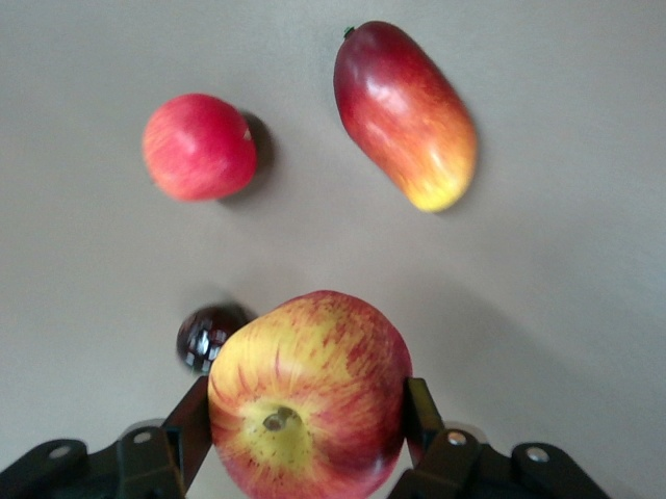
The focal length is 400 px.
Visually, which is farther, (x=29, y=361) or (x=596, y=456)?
(x=29, y=361)

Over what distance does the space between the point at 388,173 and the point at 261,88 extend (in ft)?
0.426

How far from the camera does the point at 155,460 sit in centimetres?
9.9

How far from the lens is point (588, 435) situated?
0.955 ft

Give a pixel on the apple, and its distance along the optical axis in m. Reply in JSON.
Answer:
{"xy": [308, 392], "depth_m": 0.119}

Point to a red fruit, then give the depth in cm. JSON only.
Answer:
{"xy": [198, 147], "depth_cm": 26.4}

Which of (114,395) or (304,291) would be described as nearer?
(304,291)

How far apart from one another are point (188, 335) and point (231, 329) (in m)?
0.036

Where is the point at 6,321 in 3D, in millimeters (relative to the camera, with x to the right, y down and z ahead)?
(-387, 80, 470)

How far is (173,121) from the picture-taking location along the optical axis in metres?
0.265

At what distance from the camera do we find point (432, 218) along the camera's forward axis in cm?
29.2

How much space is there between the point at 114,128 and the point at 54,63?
8.4 cm

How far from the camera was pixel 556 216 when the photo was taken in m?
0.267

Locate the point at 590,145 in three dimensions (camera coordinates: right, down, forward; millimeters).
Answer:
(160, -69, 251)

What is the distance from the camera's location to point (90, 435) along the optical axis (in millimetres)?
469

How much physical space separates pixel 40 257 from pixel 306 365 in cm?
43.8

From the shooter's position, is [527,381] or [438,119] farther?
[527,381]

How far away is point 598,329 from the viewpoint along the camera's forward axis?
0.273 metres

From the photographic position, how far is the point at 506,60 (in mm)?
255
